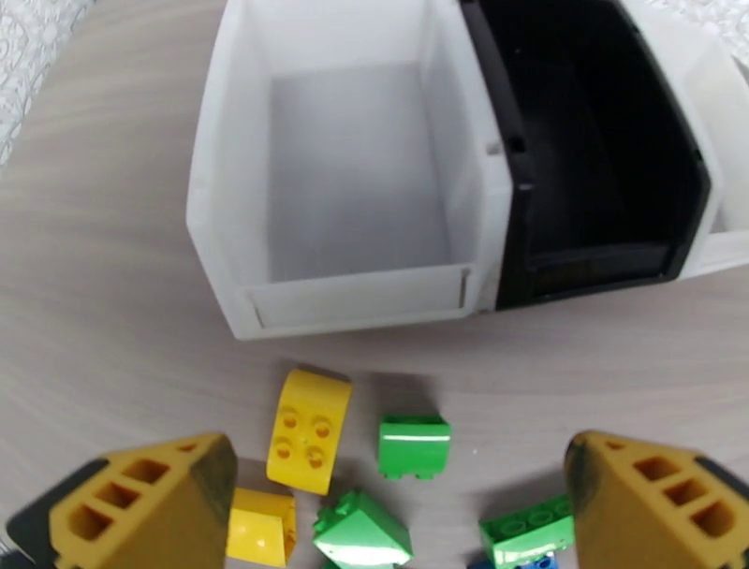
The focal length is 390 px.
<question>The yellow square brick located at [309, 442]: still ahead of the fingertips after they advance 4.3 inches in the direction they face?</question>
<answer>No</answer>
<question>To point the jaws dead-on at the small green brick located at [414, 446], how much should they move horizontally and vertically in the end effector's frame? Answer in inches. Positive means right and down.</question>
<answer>0.3, 2.4</answer>
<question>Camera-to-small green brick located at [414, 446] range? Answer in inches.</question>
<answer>6.4</answer>
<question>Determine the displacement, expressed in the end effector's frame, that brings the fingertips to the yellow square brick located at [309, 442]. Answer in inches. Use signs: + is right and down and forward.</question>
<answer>-1.6, 2.5, 2.2</answer>
